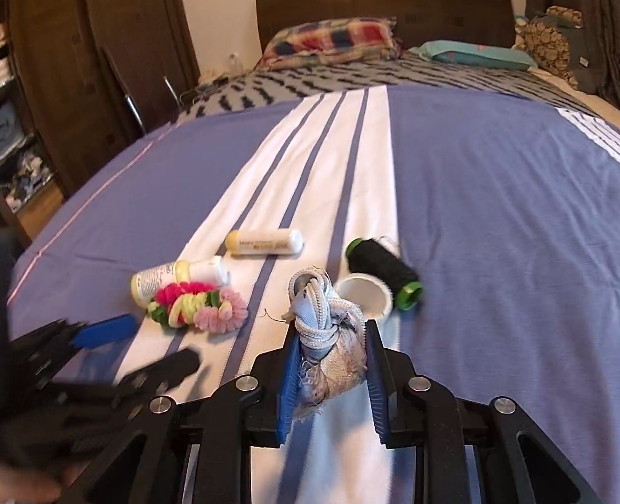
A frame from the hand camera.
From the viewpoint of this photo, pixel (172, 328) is 7.6 in away.
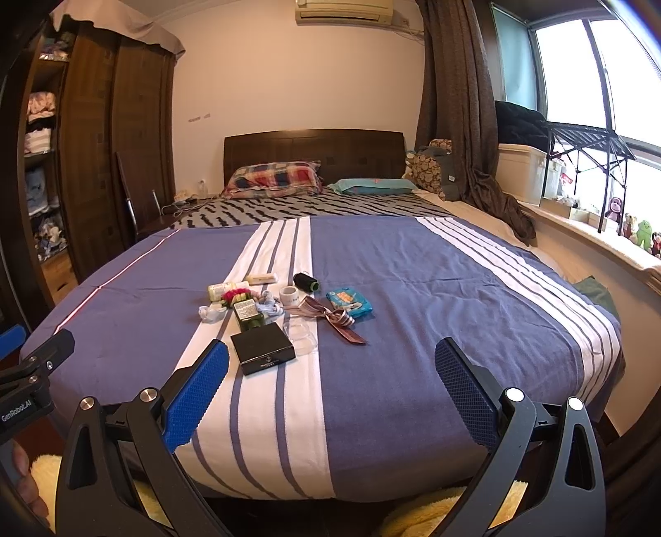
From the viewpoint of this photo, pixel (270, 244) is 29.2 in away.
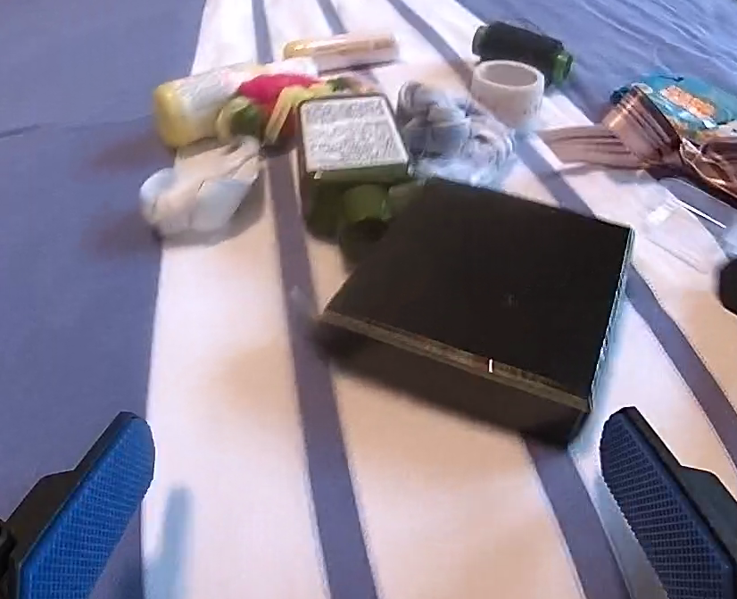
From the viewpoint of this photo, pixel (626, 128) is 7.6 in away.
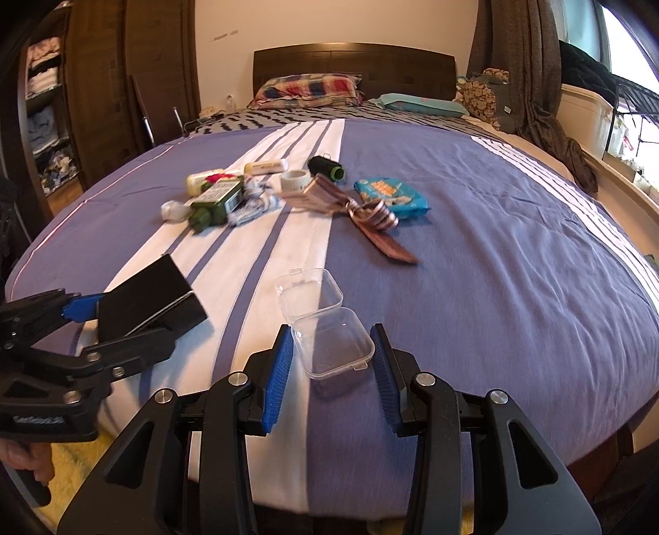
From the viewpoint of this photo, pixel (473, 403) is 2.7 in away.
